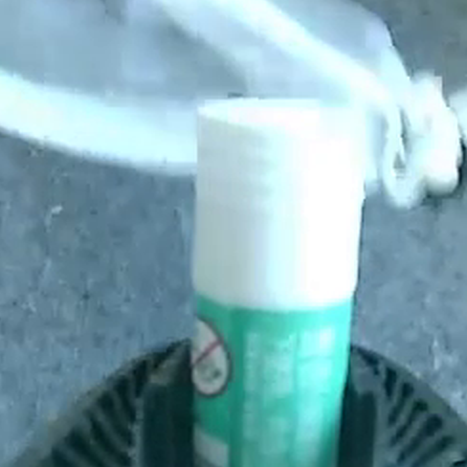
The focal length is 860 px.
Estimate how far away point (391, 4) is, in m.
0.374
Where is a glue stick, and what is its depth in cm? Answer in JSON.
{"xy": [282, 161], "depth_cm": 10.2}
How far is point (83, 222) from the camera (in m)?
0.334
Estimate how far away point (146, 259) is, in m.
0.333
